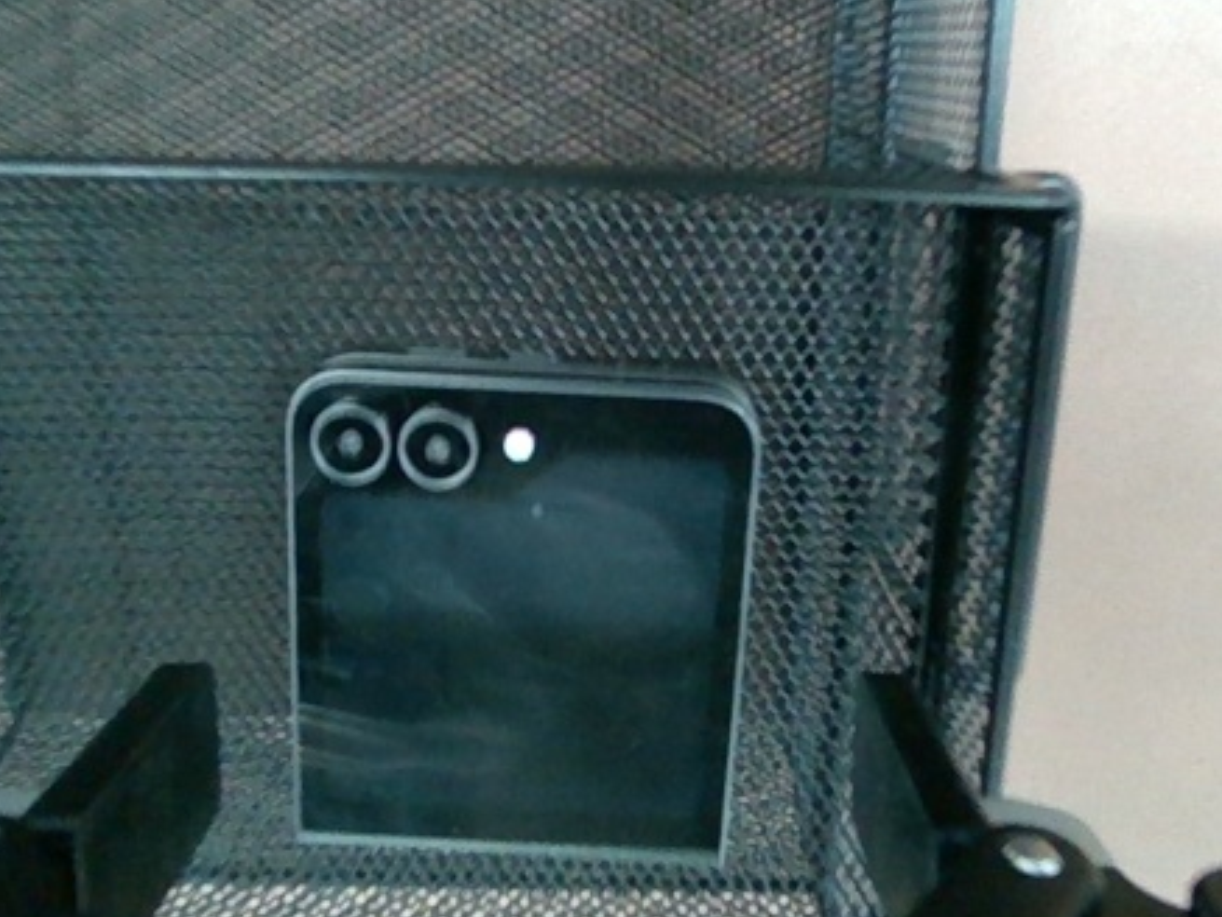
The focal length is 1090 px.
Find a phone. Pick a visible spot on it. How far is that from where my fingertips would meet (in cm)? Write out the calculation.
Where the fingertips would meet: at (545, 697), depth ≈ 16.4 cm
Phone: at (527, 535), depth ≈ 16.6 cm
Ahead = object depth - fingertip depth = 16.6 - 16.4 = 0.2 cm
Right of the fingertips ≈ -0.3 cm
Down from the fingertips ≈ -2.4 cm
Distance = √(ahead² + right² + down²) = √(0.2² + (-0.3)² + (-2.4)²) = 2.4 cm
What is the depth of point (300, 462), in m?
0.16
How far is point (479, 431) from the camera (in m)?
0.16
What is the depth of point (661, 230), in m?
0.29
